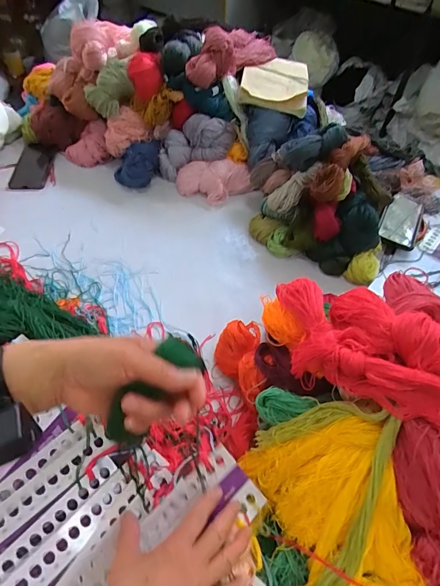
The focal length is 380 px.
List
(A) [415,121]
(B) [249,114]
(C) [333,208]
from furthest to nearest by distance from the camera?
1. (A) [415,121]
2. (B) [249,114]
3. (C) [333,208]

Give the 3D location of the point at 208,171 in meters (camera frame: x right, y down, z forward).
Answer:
(-0.025, -0.262, 0.813)

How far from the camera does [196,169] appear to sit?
2.726ft

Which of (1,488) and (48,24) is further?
(48,24)

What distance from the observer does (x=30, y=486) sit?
0.38 m

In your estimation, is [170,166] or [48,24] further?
[48,24]

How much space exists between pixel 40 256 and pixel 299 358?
0.52m

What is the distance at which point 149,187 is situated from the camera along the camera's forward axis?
856mm

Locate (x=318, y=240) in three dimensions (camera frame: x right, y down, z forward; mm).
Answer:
(180, -97, 693)

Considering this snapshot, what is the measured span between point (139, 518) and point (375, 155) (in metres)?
0.76

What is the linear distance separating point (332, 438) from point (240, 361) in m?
0.17

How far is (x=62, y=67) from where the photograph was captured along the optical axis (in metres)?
0.87

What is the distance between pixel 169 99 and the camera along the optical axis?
2.664 feet

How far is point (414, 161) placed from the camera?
892 mm

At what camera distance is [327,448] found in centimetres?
41.4

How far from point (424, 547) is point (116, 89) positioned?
2.987 feet

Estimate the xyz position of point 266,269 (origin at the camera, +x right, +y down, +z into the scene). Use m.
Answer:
(0.089, -0.044, 0.724)

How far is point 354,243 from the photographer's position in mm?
687

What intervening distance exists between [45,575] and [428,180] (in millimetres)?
1031

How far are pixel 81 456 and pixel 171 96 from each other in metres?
0.72

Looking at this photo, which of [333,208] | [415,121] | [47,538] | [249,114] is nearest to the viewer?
[47,538]

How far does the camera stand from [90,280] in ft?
2.23
